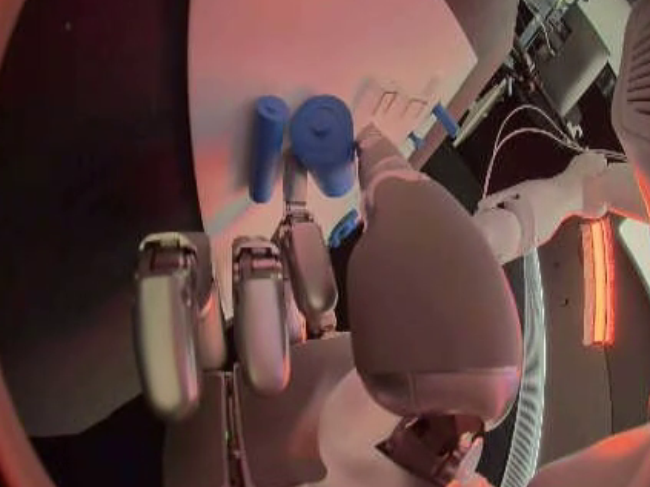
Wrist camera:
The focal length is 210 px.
Operator: What distance separates the blue cylinder located at (x=271, y=112) from the camera? Measure in centimetres.
Robot: approx. 7.5 cm
Operator: I'd like the real length of the blue cylinder located at (x=271, y=112), please. Measure in centimetres.
Robot: approx. 4.7 cm
